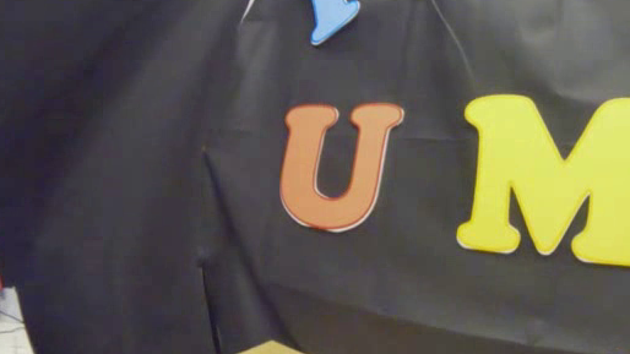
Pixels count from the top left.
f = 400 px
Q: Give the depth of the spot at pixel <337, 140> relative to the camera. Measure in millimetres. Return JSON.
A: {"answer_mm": 866}
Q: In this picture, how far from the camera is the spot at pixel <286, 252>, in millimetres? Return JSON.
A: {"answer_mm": 943}
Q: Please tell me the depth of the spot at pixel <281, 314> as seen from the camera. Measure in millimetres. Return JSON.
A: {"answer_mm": 968}
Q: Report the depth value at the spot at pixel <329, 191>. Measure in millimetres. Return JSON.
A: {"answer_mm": 866}
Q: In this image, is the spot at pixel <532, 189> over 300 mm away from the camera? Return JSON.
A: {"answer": true}
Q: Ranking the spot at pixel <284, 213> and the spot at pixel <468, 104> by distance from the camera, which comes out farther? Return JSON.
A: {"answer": "spot at pixel <284, 213>"}
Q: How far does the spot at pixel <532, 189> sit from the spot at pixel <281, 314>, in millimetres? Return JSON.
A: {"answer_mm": 718}
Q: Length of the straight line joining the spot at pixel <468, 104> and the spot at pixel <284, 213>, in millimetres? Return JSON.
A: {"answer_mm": 520}
